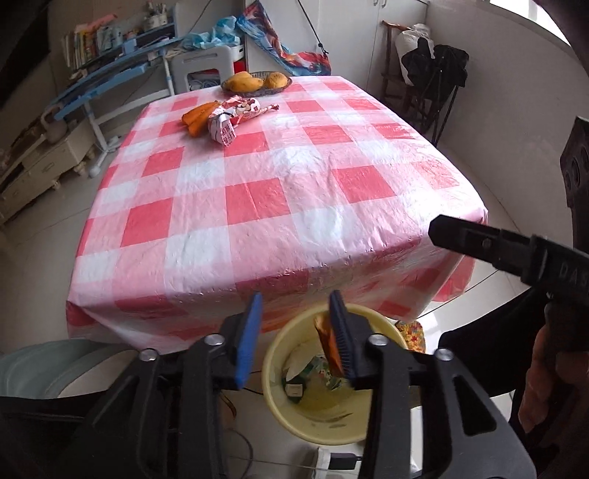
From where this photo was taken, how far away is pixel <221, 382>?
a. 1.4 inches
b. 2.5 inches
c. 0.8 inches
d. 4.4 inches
b

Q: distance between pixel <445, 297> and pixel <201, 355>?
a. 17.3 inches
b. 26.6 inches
a

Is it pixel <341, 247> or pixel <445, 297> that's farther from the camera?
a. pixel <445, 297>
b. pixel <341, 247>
a

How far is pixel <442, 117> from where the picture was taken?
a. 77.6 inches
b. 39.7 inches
b

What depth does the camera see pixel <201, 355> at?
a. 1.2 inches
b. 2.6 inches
b

